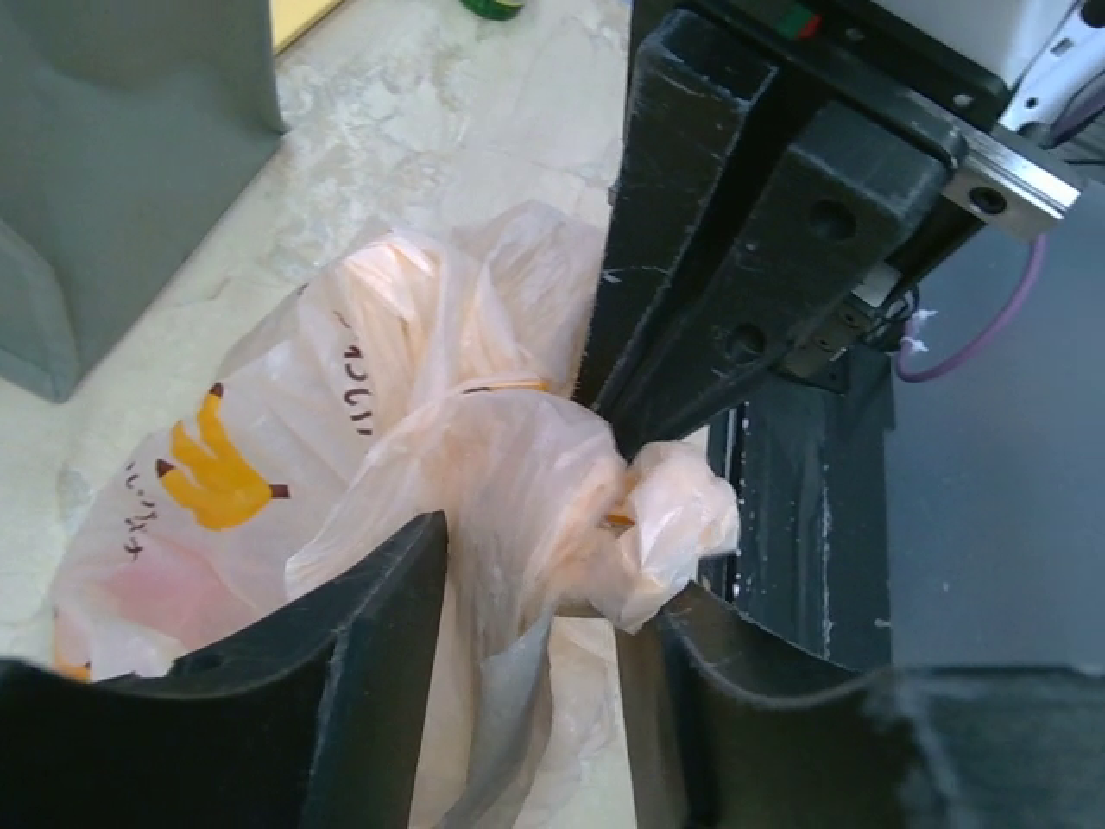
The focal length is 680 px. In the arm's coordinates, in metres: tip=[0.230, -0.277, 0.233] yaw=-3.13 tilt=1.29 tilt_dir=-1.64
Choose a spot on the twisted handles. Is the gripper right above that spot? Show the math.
Twisted handles: at (675, 524)
Spot straight below the gripper: (526, 531)
Gap right in the image ≈ 0.012 m
Gap up in the image ≈ -0.011 m
Image right, in the arm's axes = (cos(yaw), sin(yaw)) = (cos(-3.13), sin(-3.13)) = (-1.000, -0.012)
Image up, in the arm's axes = (-sin(yaw), cos(yaw)) = (0.012, -1.000)
Move = gap right × image right + gap up × image up = 0.012 × (-1.000, -0.012) + (-0.011) × (0.012, -1.000) = (-0.012, 0.011) m
Goal = tip + move = (0.230, -0.277) + (-0.012, 0.011) = (0.218, -0.266) m
Length of the move = √((-0.012)² + 0.011²) = 0.016 m
Lined up (within 0.02 m)? 0.016 < 0.02, so yes
